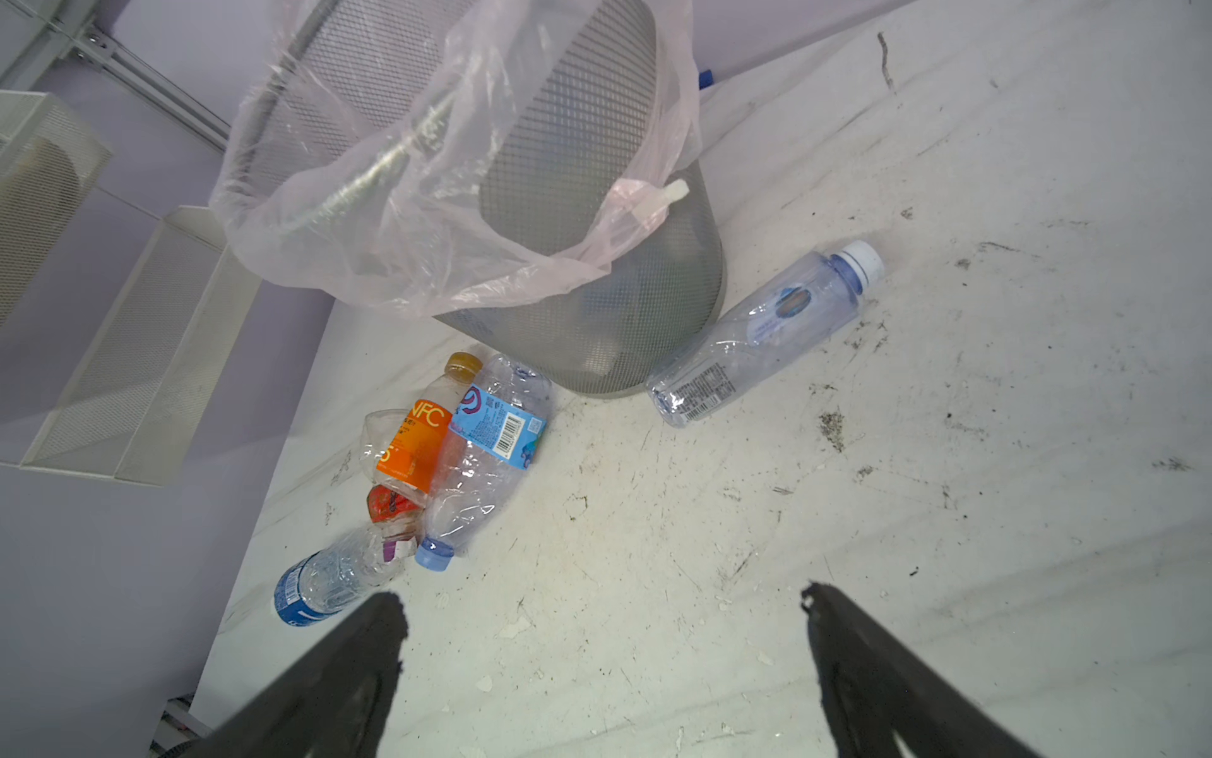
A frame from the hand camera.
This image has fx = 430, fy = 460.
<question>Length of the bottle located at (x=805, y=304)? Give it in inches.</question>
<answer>7.2</answer>
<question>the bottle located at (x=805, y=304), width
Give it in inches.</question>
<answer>2.2</answer>
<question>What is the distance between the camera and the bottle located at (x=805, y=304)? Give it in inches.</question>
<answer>11.8</answer>
